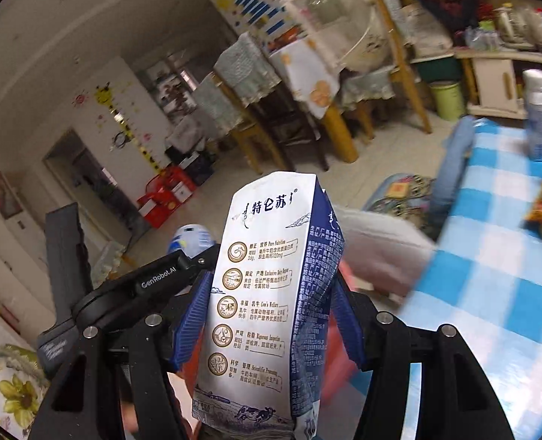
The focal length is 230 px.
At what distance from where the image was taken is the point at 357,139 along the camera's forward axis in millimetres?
1465

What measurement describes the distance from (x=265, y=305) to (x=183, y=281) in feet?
0.21

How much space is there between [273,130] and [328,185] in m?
0.56

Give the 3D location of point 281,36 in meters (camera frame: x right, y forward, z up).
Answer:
(0.084, 1.432, 1.482)

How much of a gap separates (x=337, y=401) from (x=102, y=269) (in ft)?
5.96

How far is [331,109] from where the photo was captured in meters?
1.14

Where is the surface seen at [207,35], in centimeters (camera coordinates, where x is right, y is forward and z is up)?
(-127.5, 336.6, 366.9)

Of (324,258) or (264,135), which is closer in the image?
(324,258)

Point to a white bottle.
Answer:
(541, 118)

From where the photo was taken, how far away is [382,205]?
570 mm

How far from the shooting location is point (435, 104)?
1064 millimetres

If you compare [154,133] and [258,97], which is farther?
[154,133]

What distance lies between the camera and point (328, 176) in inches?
52.86

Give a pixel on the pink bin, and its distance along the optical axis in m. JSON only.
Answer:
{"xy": [338, 357], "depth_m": 0.150}

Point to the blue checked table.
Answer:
(496,267)

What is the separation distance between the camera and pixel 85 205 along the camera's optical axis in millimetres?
2460

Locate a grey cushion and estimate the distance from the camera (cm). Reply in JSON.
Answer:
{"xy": [379, 252], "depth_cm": 27.8}

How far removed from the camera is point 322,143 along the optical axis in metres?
1.65

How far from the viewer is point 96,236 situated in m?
2.36

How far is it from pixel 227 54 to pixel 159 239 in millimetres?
2016

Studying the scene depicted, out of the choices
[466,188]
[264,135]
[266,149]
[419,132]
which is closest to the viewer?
[466,188]
